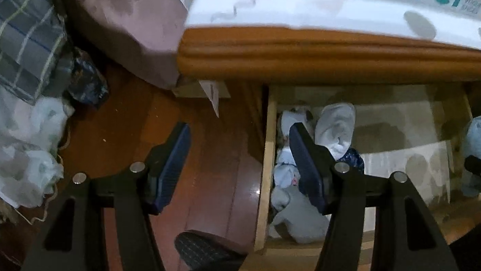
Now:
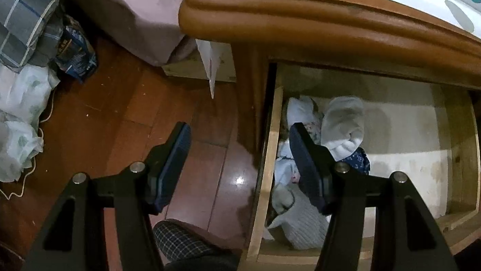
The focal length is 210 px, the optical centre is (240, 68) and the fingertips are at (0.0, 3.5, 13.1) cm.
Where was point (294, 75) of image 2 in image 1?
[289, 89]
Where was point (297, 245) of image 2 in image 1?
[299, 239]
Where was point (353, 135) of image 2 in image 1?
[342, 139]
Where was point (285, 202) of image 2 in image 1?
[283, 201]
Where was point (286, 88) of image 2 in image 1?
[281, 102]
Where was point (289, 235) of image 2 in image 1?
[291, 231]
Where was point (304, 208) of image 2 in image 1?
[304, 207]
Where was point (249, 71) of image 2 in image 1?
[242, 95]
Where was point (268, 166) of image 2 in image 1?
[266, 172]
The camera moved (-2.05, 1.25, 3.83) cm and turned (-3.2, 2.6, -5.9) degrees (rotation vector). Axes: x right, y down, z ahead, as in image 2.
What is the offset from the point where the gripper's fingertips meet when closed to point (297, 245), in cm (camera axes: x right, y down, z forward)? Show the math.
Match in image 1: (299, 239)
Lens distortion: too large to triangulate
Depth by eye ≈ 15.9 cm
Right of the camera ≈ 6.2 cm
Down from the camera ≈ 18.9 cm
From the fingertips = (right, down, depth) - fingertips = (6.2, 18.9, 15.9) - (0.0, 3.5, 13.1) = (6.2, 15.4, 2.8) cm
Between the fingers? no
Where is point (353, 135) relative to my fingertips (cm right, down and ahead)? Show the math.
Match in image 1: (342, 139)
Lens distortion: too large to triangulate
Depth by eye ≈ 20.1 cm
Right of the camera ≈ 12.6 cm
Down from the camera ≈ 7.5 cm
From the fingertips = (right, down, depth) - fingertips = (12.6, 7.5, 20.1) - (0.0, 3.5, 13.1) = (12.6, 4.0, 7.0) cm
Between the fingers? no
